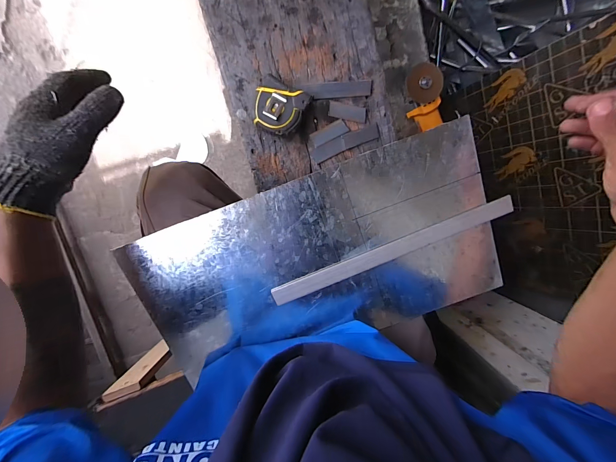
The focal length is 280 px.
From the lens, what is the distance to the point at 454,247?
16.08 inches

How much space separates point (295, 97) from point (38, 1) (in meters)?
0.921

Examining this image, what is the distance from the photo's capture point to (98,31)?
0.788 meters

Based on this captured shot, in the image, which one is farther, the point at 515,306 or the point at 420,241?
the point at 515,306

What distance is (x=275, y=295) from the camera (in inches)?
15.95

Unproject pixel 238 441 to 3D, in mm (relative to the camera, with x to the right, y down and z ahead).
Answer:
(-49, 151, 201)

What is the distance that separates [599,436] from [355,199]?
0.327 metres

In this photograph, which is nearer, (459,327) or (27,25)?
(459,327)

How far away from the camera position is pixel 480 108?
0.724 m

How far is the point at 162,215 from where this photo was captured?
0.370m

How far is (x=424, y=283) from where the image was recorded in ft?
1.379

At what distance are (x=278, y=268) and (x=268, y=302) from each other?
2.15 inches

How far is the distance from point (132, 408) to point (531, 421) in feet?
2.432

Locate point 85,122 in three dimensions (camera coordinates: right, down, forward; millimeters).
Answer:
(-219, -107, 277)

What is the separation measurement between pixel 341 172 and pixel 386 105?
17.4cm

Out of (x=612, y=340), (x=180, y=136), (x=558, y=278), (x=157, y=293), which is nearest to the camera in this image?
(x=612, y=340)

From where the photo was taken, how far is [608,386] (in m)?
0.288

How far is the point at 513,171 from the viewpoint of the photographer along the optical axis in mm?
694

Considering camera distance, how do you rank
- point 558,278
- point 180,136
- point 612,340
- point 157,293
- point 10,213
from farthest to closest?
point 180,136
point 558,278
point 157,293
point 612,340
point 10,213

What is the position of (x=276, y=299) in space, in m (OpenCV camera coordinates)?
(-0.045, 0.098, 0.406)

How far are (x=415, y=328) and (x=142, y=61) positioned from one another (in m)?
0.971

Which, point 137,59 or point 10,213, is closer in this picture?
point 10,213

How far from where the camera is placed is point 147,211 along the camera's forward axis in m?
0.372
